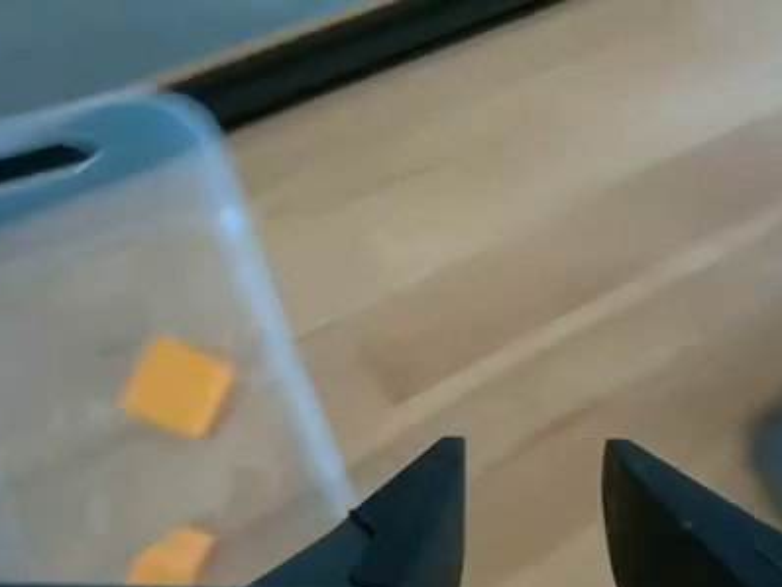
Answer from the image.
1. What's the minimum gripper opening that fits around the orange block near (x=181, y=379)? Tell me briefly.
Probably around 3.4 centimetres.
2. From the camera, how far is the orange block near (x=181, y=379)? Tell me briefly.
Looks like 25.2 centimetres.
